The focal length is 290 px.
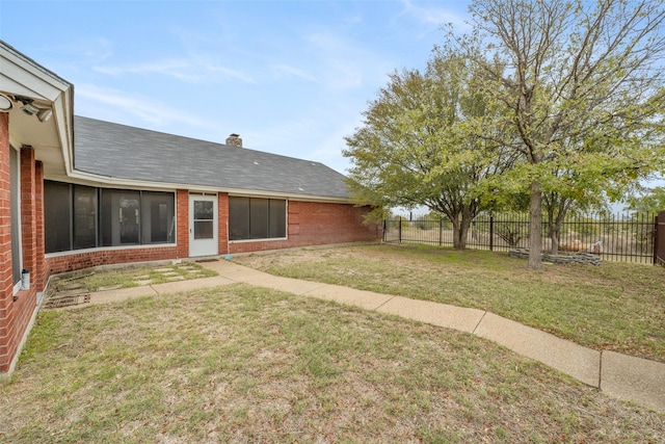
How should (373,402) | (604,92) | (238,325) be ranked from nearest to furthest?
(373,402) < (238,325) < (604,92)

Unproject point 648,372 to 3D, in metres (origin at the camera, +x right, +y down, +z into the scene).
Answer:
(3.11, 1.48, 2.82)

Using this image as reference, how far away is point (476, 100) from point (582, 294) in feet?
25.1

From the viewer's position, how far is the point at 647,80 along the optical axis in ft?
23.8

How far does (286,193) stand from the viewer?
437 inches

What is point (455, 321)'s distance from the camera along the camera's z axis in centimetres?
402

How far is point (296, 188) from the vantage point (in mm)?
12078

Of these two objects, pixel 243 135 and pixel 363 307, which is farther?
pixel 243 135

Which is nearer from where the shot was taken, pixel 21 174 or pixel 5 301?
pixel 5 301

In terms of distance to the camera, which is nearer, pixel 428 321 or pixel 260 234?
pixel 428 321

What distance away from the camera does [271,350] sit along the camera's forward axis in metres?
3.11

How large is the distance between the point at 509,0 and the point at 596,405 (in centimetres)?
952

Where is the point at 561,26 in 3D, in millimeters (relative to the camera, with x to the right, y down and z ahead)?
(6029, -5141, 7547)

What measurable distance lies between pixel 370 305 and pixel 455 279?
9.63 ft

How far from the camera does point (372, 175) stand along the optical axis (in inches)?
459

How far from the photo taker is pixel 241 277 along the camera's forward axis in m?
6.83

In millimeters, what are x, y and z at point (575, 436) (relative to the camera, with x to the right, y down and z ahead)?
(1675, 1478, 1980)

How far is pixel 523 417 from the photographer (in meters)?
2.15

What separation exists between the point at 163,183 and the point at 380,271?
259 inches

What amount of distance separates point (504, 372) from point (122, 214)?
9.19 m

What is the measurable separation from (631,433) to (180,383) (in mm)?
3477

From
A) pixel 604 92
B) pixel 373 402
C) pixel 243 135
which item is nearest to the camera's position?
pixel 373 402

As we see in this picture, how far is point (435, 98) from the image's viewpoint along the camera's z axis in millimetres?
10602
